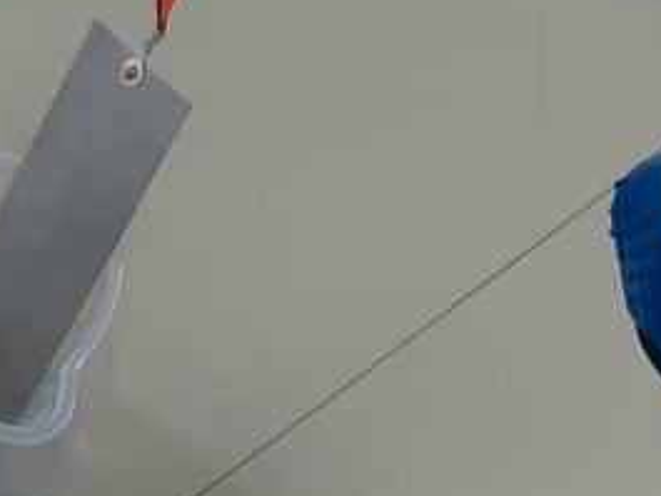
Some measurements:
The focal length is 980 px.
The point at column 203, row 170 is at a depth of 0.385 meters.
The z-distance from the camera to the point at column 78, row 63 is 0.259 meters.
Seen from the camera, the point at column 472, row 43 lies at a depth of 0.440 meters.
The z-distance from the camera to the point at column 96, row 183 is 0.254 meters.
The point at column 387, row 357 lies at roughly 0.343 meters from the camera.
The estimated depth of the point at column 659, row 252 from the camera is 0.106 meters.
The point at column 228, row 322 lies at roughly 0.347 meters from the camera.
